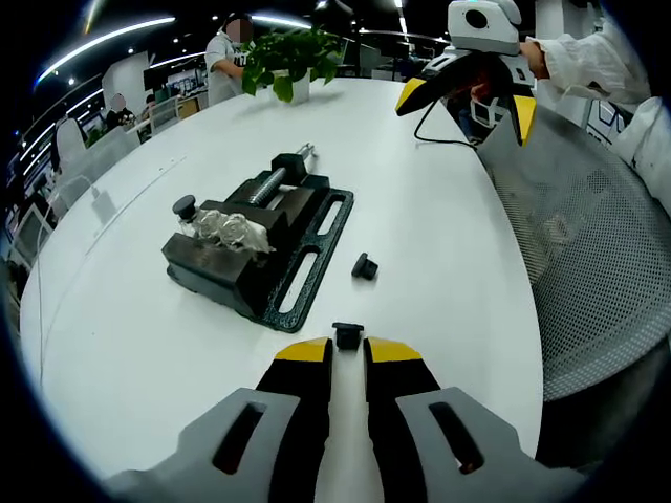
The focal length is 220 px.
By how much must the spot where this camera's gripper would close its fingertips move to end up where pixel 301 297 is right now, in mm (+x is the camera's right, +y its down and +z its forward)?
(-31, -23, 29)

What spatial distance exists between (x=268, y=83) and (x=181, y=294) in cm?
66.0

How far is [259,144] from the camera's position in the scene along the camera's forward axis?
14.14 inches

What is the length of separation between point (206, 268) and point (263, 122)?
50.4 cm

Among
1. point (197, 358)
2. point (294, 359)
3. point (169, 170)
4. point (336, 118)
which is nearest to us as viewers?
point (294, 359)

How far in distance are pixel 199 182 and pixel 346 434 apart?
0.34m

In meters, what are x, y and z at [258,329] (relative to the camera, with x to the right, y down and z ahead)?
(-0.056, 0.056, 0.132)

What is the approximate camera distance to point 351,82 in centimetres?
112.7

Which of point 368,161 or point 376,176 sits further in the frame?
point 368,161

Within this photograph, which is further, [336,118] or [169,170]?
[336,118]

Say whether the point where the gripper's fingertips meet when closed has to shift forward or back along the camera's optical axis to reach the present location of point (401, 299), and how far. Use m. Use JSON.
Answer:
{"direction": "forward", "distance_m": 0.034}

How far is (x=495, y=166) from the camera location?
0.959ft

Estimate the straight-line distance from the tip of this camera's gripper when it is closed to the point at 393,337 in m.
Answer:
0.03

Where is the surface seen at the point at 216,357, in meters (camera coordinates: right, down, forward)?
(-0.083, 0.075, 0.115)

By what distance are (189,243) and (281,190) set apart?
10.5cm

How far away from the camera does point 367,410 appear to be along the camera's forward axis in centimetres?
9.8

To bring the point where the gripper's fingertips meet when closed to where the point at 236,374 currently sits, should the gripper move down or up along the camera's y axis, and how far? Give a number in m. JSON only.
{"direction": "down", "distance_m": 0.023}

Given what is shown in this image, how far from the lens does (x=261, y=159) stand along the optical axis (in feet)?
1.01

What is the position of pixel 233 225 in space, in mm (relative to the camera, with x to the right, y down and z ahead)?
(-69, -12, 128)

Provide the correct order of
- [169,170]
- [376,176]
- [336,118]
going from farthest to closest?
[336,118], [169,170], [376,176]

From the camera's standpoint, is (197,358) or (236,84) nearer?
(197,358)

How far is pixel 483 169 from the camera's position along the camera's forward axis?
30.3cm

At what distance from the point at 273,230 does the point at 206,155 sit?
34.6cm

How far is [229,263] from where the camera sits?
114 mm

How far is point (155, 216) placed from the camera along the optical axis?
22.0 centimetres

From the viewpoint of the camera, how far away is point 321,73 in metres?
0.58

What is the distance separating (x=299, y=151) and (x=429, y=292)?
19.6 centimetres
